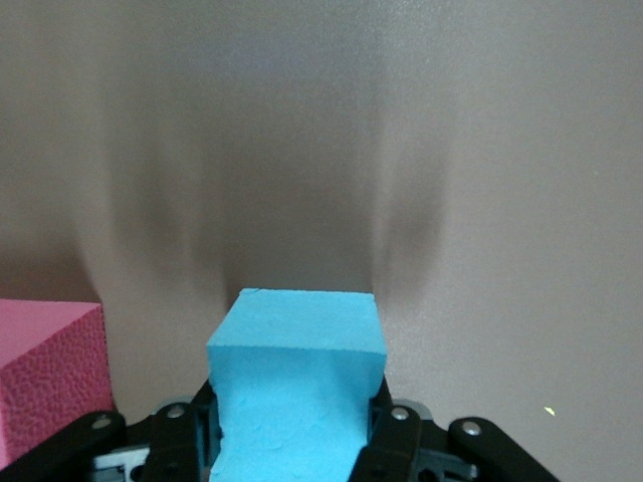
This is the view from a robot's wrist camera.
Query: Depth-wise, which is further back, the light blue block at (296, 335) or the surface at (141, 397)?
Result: The farther one is the surface at (141, 397).
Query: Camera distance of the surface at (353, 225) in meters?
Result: The depth is 0.169 metres.
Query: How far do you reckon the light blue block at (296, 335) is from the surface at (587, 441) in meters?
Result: Looks like 0.162 metres.
